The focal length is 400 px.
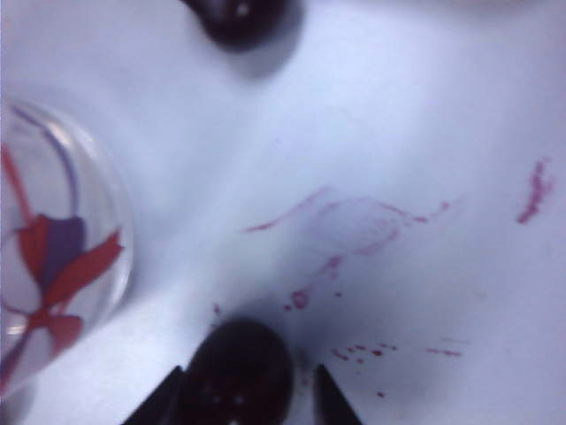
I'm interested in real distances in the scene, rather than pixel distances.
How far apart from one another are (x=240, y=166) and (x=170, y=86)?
0.091 ft

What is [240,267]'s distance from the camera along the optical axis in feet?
0.354

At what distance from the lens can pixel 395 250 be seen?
0.102 metres

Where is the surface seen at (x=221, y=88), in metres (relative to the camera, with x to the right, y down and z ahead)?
(-0.017, -0.031, 0.104)

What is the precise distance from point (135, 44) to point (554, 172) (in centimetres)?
10.8

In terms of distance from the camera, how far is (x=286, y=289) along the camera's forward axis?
10.7 cm

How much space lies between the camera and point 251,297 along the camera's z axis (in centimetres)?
10.8

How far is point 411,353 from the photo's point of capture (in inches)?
4.08

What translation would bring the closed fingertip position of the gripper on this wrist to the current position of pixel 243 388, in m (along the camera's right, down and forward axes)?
(-0.001, 0.001, -0.008)

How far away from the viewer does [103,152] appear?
10.9cm

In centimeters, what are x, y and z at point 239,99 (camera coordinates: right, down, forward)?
(-1.3, -2.9, 10.3)

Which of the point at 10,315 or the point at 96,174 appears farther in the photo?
the point at 96,174

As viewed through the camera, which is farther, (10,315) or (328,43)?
(328,43)

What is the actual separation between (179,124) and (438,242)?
0.239 ft

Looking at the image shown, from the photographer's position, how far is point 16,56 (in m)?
0.110

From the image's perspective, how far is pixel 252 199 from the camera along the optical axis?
0.106 meters

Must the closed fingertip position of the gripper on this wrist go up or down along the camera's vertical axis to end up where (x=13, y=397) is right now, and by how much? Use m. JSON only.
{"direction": "down", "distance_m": 0.020}

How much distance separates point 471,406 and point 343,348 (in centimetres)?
3.5

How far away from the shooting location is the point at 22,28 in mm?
109

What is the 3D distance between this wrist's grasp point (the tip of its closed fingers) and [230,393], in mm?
10

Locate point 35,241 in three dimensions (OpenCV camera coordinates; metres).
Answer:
(-0.046, 0.006, 0.074)

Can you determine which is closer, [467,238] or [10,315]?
[10,315]

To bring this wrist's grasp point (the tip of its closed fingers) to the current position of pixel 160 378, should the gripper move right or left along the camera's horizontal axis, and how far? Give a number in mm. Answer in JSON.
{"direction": "left", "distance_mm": 27}

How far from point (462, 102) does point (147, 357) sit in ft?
0.351

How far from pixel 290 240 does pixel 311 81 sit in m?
0.041
